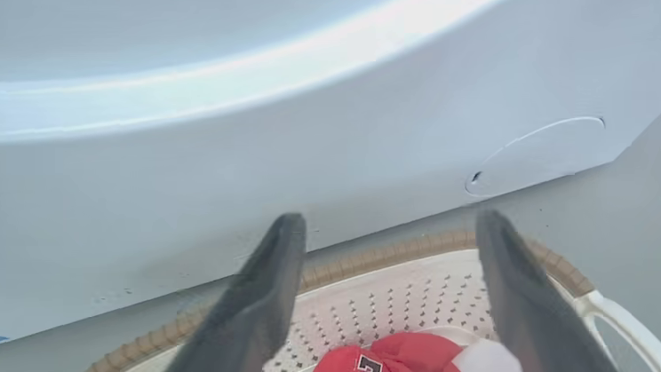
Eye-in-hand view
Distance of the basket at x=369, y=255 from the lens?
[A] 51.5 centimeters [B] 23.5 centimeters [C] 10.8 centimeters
B
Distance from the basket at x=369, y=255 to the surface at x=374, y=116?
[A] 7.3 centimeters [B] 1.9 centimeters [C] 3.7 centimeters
A
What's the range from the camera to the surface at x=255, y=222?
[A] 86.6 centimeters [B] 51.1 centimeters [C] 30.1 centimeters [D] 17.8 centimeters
C
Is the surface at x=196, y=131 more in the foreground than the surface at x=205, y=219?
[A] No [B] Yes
B
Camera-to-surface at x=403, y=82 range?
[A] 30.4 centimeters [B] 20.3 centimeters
B
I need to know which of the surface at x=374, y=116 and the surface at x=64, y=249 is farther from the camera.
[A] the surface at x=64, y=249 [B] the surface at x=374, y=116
A
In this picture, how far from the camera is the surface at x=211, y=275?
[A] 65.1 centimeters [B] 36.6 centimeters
B
